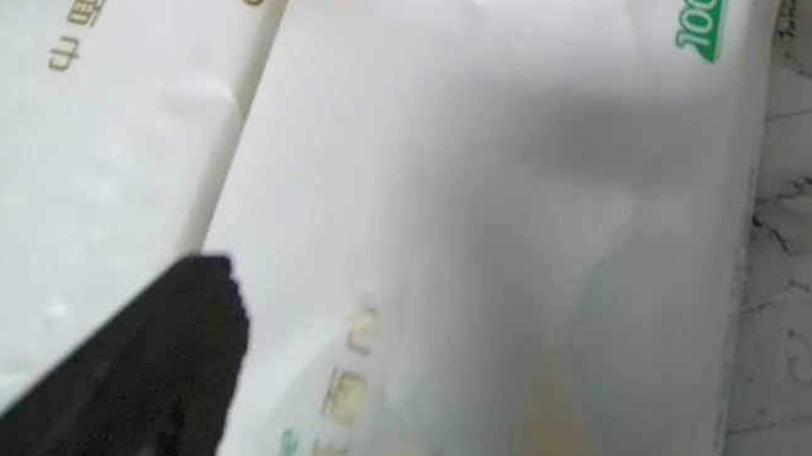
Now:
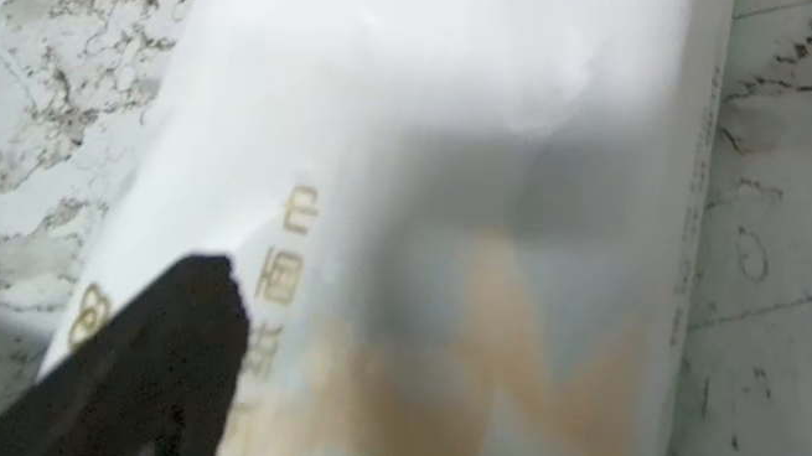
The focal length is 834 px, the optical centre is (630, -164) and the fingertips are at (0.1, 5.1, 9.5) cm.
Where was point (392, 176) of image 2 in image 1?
[449, 297]
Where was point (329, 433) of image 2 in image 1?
out of view
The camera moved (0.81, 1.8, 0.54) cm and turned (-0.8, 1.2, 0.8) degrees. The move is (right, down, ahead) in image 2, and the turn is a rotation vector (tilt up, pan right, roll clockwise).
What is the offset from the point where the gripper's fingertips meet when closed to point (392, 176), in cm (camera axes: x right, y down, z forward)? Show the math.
Same point in image 1: (449, 297)
Lens distortion: small
With the camera's turn undone = (449, 297) rotated by (0.8, -1.2, -0.8) degrees = (438, 287)
Disparity in y = 287 - 176 = 111 px
Pixels from centre = 287 - (-164) = 451 px
Depth = (focal length · move down - pixels from centre · move ahead) / disparity = (834 · 1.8 - 451 · 0.54) / 111 = (1501.2 - 243.54) / 111 = 1257.66 / 111 = 11.3 cm
Right of the camera ≈ -3.3 cm
Down from the camera ≈ 4.3 cm
From the fingertips = (right, down, depth) - fingertips = (-3.3, 4.3, 11.3) - (0.1, 5.1, 9.5) = (-3.4, -0.8, 1.8) cm
If I closed now, would that point be between the fingertips? no
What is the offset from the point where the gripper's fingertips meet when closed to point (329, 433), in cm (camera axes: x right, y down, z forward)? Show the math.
Same point in image 1: out of view, so can't triangulate
Estimated depth ≈ 10.8 cm
Right of the camera ≈ -3.9 cm
Down from the camera ≈ 7.2 cm
From the fingertips = (right, down, depth) - fingertips = (-3.9, 7.2, 10.8) - (0.1, 5.1, 9.5) = (-4.0, 2.1, 1.3) cm
If I closed now, would that point be between the fingertips? no
